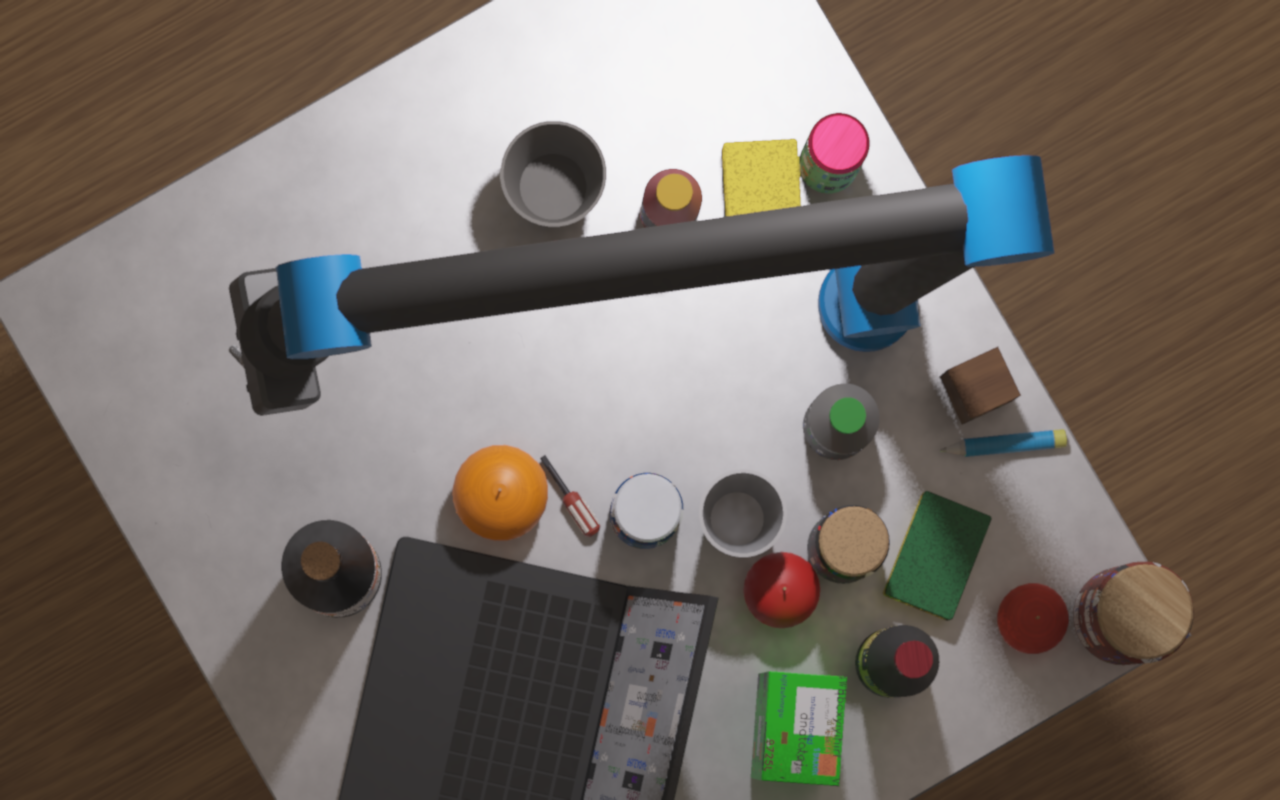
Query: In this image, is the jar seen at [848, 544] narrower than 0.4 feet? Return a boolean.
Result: True
